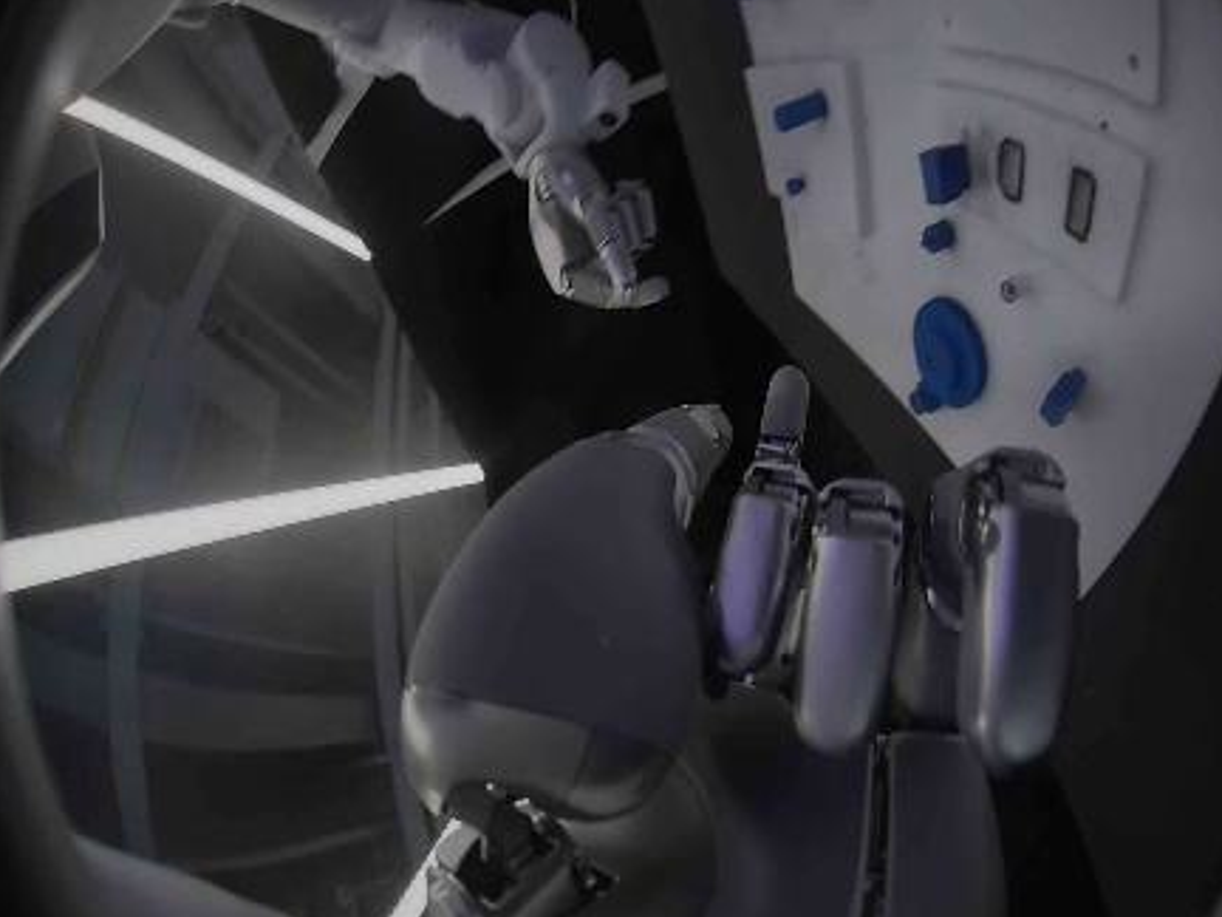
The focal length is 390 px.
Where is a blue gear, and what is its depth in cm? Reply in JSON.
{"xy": [949, 349], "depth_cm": 20.1}
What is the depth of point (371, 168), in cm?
77.9
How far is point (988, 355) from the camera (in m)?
0.185
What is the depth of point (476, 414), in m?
1.153
